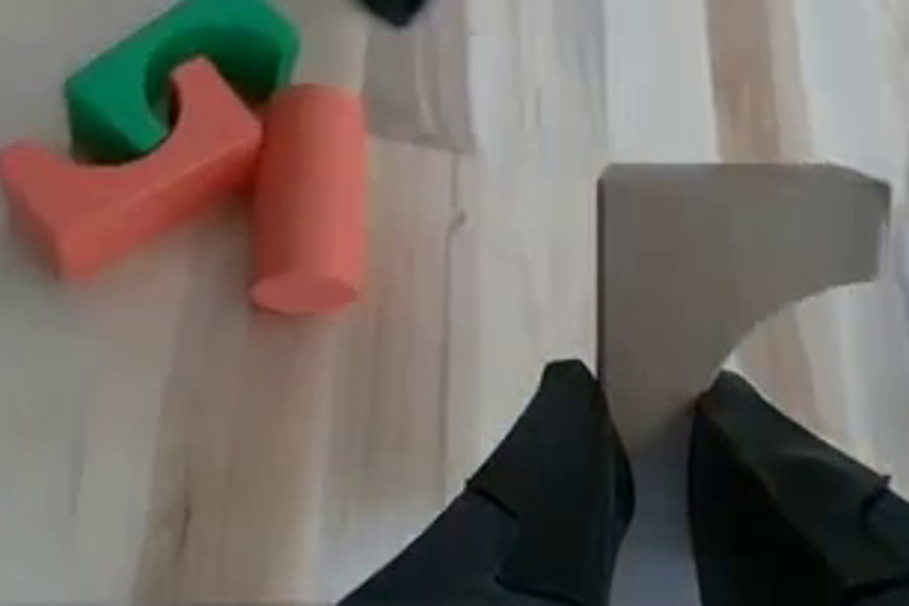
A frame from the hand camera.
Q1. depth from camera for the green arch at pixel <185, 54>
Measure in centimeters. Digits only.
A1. 27.2

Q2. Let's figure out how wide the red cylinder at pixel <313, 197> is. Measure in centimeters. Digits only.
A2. 3.1

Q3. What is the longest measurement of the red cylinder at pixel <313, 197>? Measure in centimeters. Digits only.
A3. 6.6

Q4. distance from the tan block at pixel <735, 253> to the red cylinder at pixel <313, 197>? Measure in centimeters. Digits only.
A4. 18.1

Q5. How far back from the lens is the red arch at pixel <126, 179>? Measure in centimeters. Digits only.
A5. 24.6

